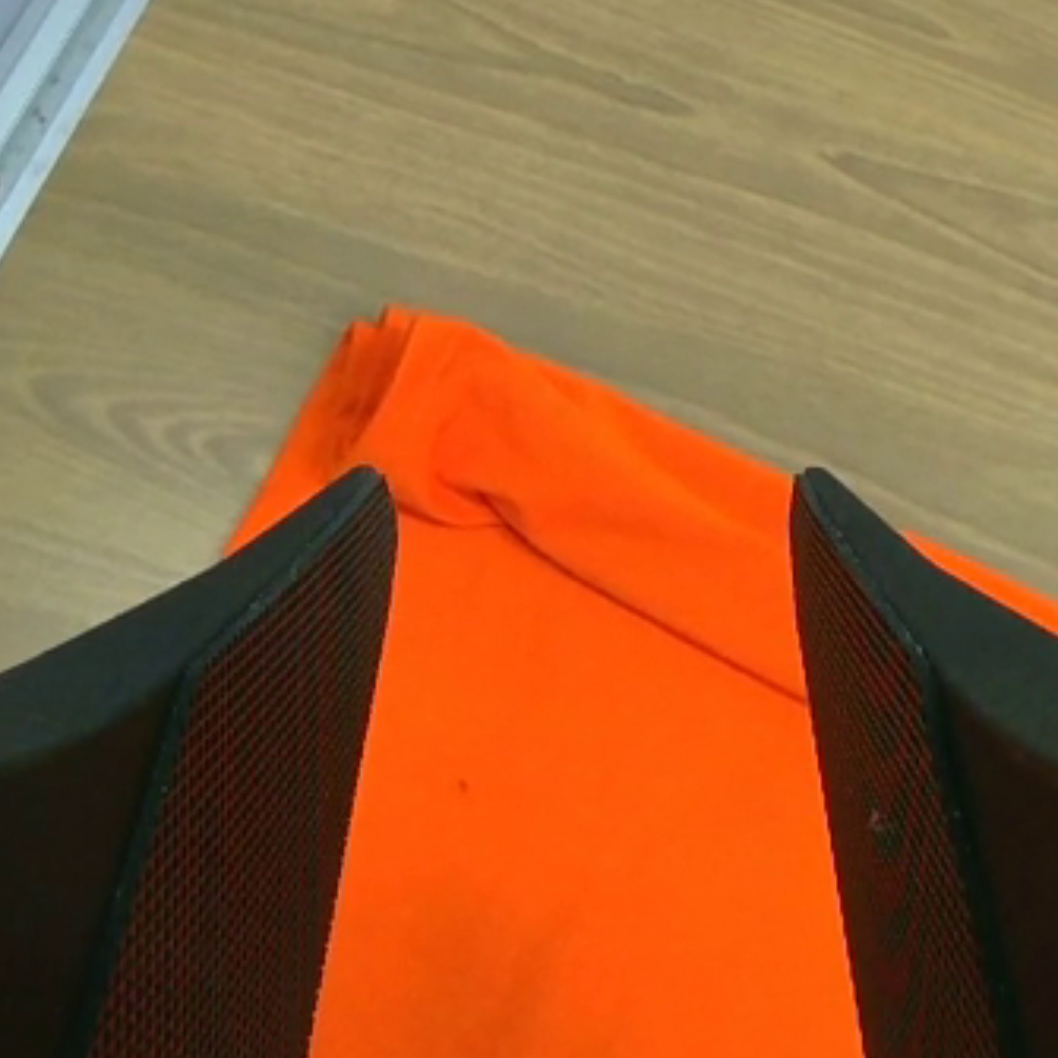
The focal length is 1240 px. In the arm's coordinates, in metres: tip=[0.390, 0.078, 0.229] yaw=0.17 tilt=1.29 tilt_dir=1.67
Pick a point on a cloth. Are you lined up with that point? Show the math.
Cloth: at (589, 898)
Going straight down, the gripper lands at: (426, 695)
Gap right in the image: about 0.048 m
Gap up in the image: about -0.053 m
Image right, in the arm's axes = (cos(yaw), sin(yaw)) = (cos(0.17), sin(0.17)) = (0.986, 0.169)
Image up, in the arm's axes = (-sin(yaw), cos(yaw)) = (-0.169, 0.986)
Move = gap right * image right + gap up * image up = 0.048 * (0.986, 0.169) + (-0.053) * (-0.169, 0.986) = (0.056, -0.044) m
Target = tip + move = (0.390, 0.078) + (0.056, -0.044) = (0.446, 0.034) m
Distance to move = sqrt(0.056^2 + (-0.044)^2) = 0.071 m
Lined up (within 0.02 m)? 0.071 >= 0.02, so no
